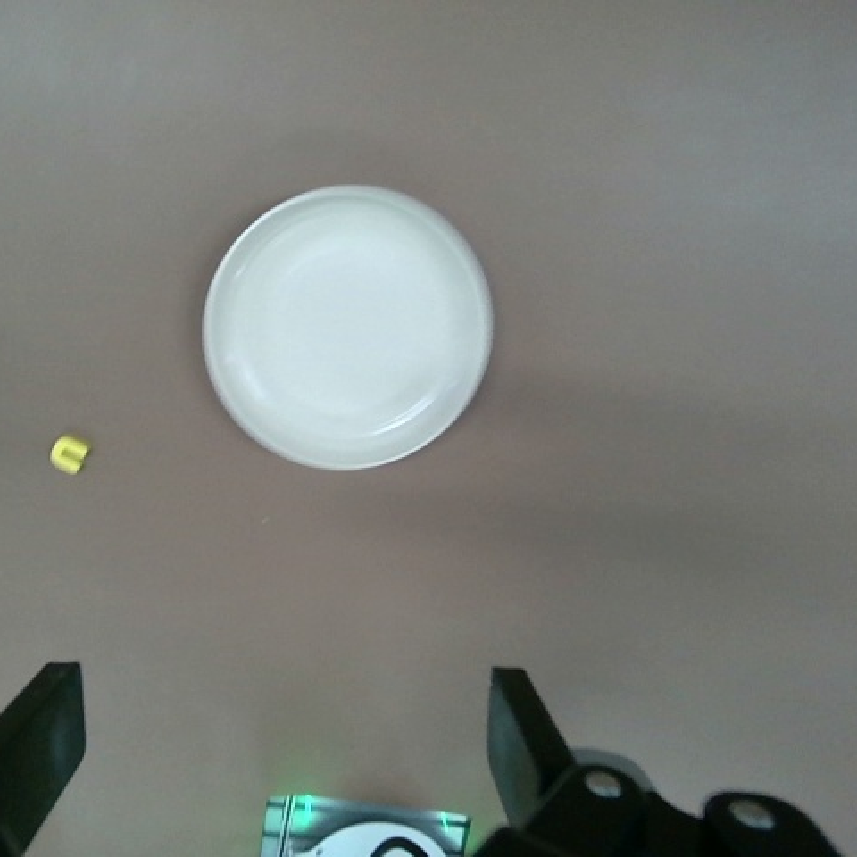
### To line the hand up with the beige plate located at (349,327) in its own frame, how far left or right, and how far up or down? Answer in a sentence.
The alignment correction needed for the beige plate located at (349,327) in the gripper's own frame is 0.9 in to the right and 3.7 in up.

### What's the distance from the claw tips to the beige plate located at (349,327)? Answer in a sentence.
Right now, the beige plate located at (349,327) is 14.3 in from the gripper tips.

